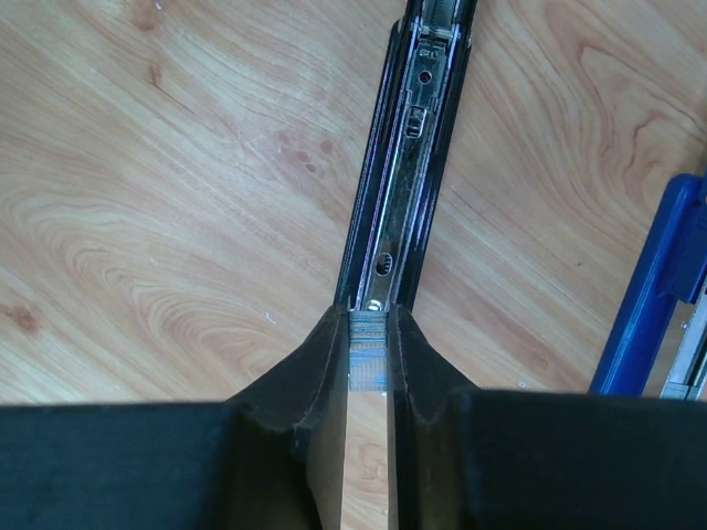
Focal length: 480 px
distance camera to pixel column 419, row 32: 0.162 metres
pixel column 293, row 240 camera distance: 0.217 metres
distant one of pixel column 107, row 414, pixel column 412, row 211: pixel column 412, row 211
depth of pixel column 702, row 226: 0.179 metres
pixel column 135, row 392-pixel column 415, row 288 closer to camera: pixel column 415, row 288
